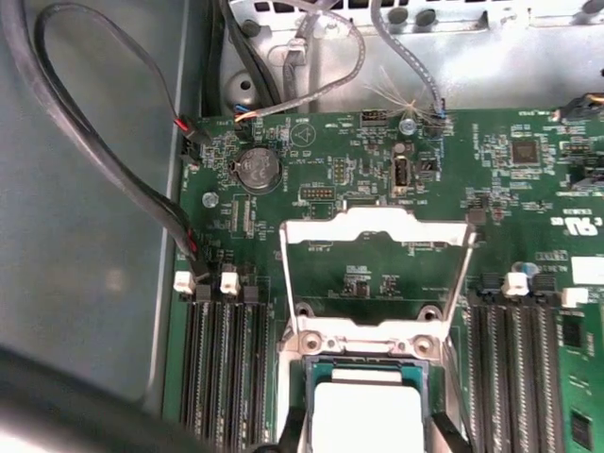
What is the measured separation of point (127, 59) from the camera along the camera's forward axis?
0.14 metres

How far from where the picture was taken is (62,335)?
112 mm

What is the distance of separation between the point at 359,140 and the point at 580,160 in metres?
0.10

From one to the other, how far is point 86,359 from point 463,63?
218 millimetres

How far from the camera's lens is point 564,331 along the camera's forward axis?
5.67 inches

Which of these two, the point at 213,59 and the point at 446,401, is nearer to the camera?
the point at 446,401

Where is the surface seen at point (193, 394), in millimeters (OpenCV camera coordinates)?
(-48, 72, 165)

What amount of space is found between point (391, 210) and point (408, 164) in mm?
57

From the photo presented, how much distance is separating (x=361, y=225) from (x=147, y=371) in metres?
0.12

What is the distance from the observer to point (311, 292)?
16.9 centimetres

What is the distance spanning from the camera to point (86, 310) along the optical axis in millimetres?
123

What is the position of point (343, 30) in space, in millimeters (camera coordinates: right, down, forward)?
(23, -110, 203)

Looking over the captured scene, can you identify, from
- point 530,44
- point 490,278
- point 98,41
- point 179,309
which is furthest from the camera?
point 530,44

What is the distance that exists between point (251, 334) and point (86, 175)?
9.2 cm

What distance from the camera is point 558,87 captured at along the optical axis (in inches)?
7.41

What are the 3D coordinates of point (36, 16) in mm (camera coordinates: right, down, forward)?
(-70, -56, 97)

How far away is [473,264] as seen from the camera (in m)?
0.16

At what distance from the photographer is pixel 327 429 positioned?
0.15 meters

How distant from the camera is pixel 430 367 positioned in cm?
15.7

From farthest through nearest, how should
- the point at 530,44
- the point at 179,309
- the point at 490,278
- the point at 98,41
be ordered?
the point at 530,44 → the point at 179,309 → the point at 490,278 → the point at 98,41

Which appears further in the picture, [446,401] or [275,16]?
[275,16]

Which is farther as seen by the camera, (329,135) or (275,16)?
(275,16)

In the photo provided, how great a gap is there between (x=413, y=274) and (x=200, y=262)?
9.3cm
